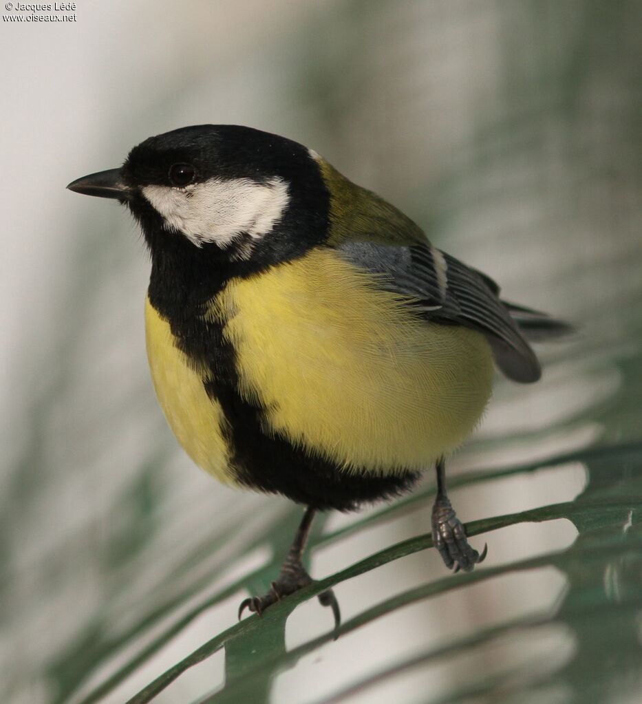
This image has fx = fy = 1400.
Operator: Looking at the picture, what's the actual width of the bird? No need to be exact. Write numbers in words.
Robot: forty-nine millimetres
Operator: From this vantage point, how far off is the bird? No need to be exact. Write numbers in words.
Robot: two hundred three millimetres
